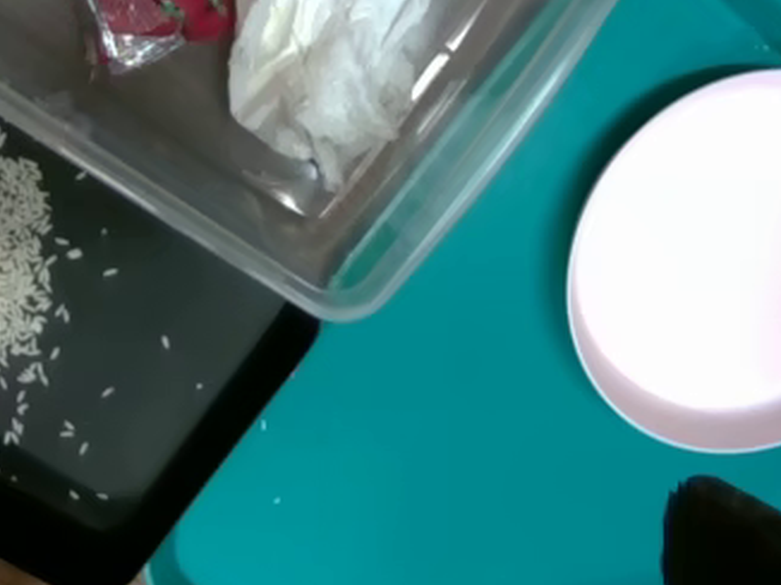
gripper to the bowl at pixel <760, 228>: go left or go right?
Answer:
Right
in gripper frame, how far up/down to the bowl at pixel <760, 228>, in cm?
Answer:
Down: 9.5 cm
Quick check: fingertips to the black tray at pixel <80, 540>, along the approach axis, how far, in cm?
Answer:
21.0 cm
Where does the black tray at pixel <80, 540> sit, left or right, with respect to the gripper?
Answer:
Left
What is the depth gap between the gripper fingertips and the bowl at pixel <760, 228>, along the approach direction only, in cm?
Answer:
27.3 cm
